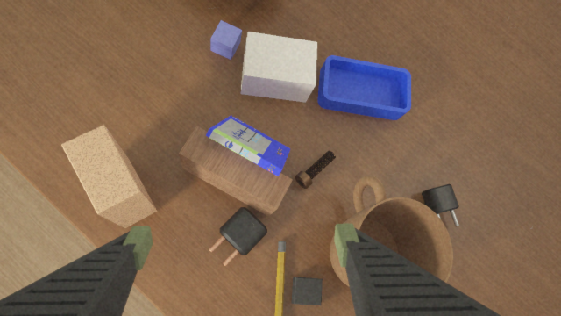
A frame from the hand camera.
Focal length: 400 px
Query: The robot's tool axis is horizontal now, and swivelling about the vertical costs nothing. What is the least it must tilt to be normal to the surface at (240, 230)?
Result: 90°
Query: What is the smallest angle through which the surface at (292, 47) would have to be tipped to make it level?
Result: 0°
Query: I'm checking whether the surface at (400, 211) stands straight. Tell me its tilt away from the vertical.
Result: 2°
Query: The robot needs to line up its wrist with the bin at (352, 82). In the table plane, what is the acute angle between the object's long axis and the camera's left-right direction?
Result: 6°
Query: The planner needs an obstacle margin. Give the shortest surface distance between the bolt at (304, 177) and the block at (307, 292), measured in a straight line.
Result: 9.2 cm
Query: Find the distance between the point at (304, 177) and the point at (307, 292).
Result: 11.6 cm
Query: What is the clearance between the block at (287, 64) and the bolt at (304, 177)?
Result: 6.5 cm
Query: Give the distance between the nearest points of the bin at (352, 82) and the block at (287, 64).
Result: 1.4 cm
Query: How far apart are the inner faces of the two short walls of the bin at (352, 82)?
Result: 9.5 cm
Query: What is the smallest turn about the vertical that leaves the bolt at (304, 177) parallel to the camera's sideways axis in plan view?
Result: 43°
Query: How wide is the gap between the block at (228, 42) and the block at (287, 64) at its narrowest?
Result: 1.0 cm
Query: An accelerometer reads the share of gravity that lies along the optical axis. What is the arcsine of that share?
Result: 72°
